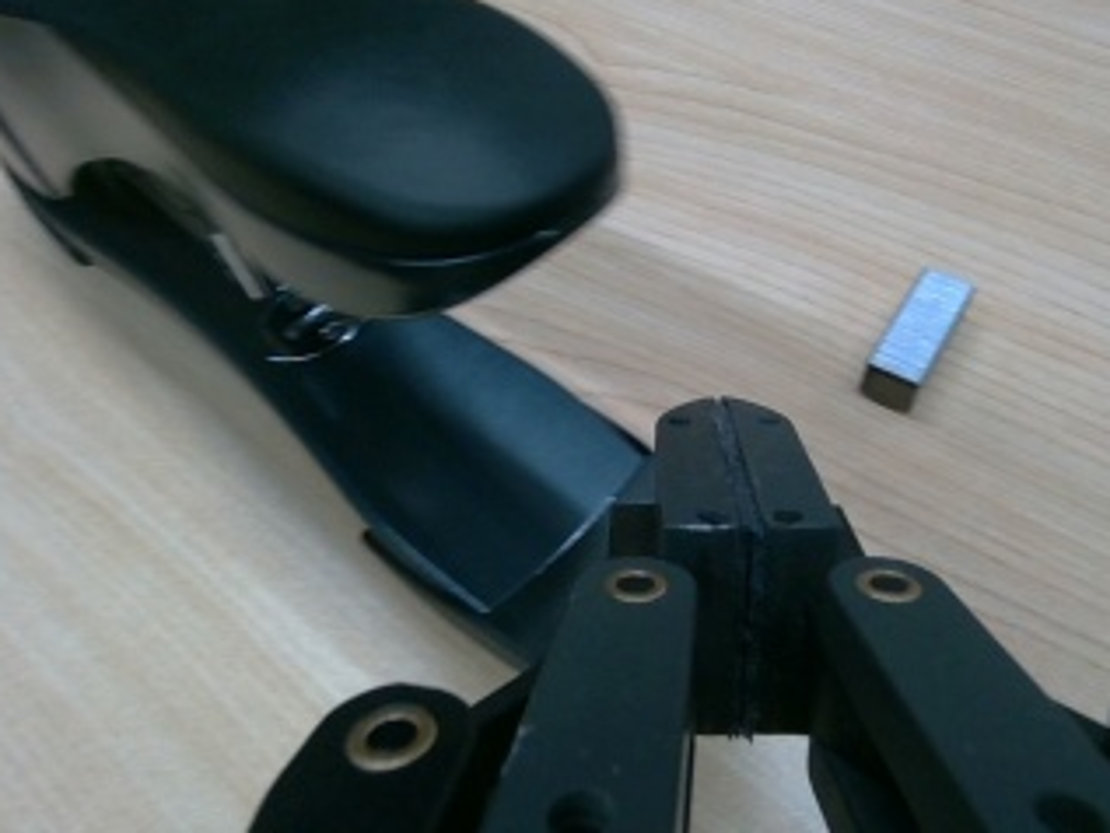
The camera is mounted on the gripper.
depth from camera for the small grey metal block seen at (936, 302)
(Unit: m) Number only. 0.176
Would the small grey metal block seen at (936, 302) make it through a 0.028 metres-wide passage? Yep.
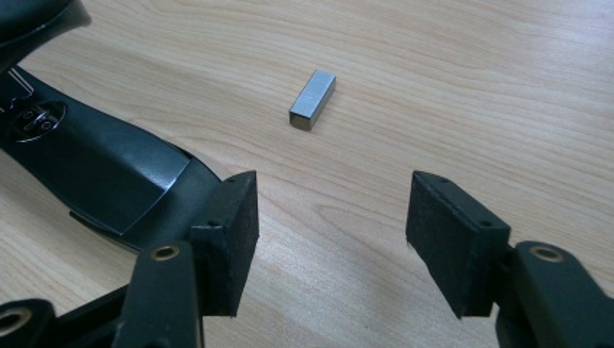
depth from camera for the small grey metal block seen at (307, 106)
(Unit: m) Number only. 0.165
